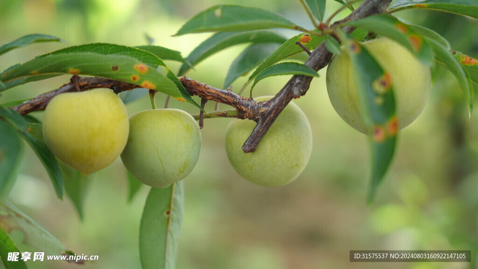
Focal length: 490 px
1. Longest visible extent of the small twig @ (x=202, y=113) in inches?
0.6 inches.
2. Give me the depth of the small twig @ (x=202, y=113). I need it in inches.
10.1 inches.
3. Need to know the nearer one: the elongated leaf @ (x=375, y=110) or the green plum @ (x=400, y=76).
The elongated leaf.
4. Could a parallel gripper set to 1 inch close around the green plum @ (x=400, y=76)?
No.
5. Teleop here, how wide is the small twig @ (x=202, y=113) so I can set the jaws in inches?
0.1 inches.
